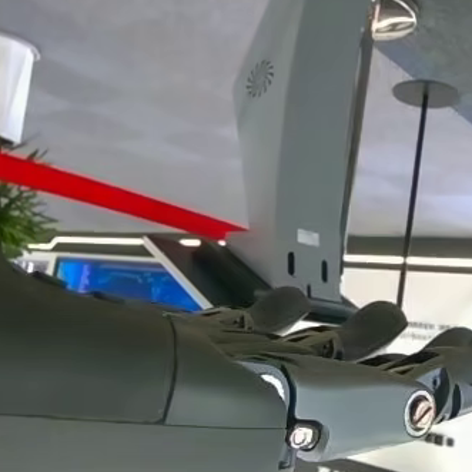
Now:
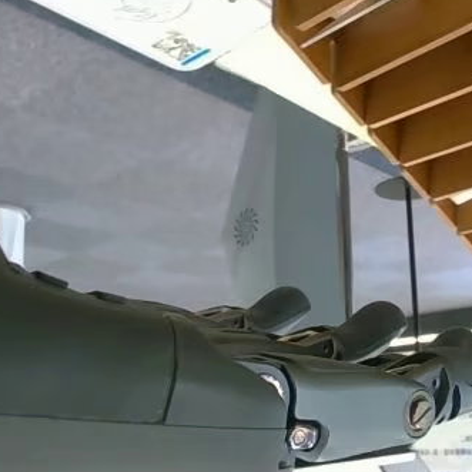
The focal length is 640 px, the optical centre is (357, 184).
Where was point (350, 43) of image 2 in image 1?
out of view
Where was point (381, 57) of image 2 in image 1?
out of view
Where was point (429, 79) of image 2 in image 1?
out of view
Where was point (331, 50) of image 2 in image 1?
out of view
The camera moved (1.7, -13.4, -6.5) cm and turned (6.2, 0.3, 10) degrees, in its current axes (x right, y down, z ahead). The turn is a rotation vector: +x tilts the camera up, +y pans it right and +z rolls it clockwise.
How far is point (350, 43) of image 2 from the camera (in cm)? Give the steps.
Same point in image 1: out of view, so can't triangulate
Depth by eye ≈ 26.8 cm
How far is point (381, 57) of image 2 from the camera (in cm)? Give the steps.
Same point in image 1: out of view, so can't triangulate
Depth by eye ≈ 25.2 cm
